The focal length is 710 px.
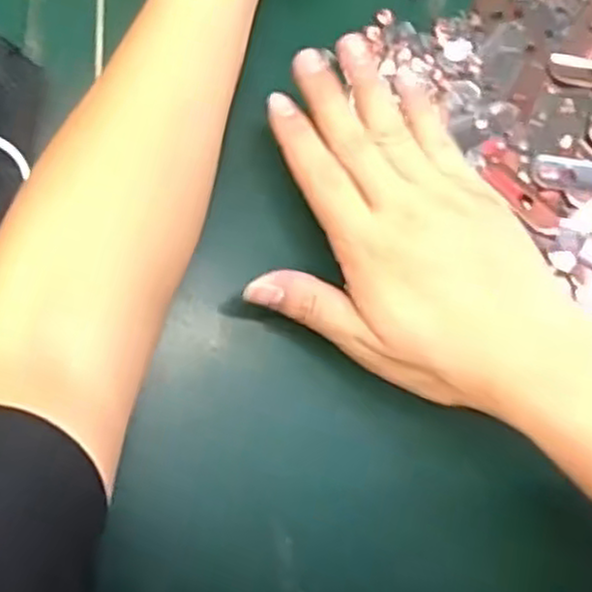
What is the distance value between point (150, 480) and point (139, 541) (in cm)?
2.9

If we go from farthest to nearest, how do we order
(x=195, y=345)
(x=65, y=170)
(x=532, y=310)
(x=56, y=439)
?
(x=195, y=345), (x=532, y=310), (x=65, y=170), (x=56, y=439)

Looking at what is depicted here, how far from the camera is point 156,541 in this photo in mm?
374

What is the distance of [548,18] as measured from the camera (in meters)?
0.466

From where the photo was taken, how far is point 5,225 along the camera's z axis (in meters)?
0.314

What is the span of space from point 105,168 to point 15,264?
0.062m

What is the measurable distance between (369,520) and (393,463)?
31 mm

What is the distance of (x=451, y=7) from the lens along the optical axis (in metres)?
0.461

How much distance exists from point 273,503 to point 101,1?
0.995 ft

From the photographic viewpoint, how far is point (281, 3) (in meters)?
0.444

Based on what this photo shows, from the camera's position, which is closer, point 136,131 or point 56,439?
point 56,439

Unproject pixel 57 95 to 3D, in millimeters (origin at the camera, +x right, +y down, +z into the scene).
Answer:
(-137, -116, 381)

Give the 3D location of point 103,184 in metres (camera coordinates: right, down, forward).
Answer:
(-0.091, -0.052, 0.321)

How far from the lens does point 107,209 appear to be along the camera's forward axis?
317 mm

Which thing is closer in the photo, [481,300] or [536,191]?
[481,300]

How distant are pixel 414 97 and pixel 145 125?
14.4 cm

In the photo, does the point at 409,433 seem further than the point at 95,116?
Yes

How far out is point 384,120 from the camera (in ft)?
1.242

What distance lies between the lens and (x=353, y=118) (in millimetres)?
377

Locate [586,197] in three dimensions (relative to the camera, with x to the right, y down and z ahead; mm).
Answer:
(159, -59, 444)

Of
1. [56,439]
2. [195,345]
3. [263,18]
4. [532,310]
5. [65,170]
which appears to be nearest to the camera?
[56,439]

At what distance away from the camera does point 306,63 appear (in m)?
0.375

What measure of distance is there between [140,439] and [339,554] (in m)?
0.114
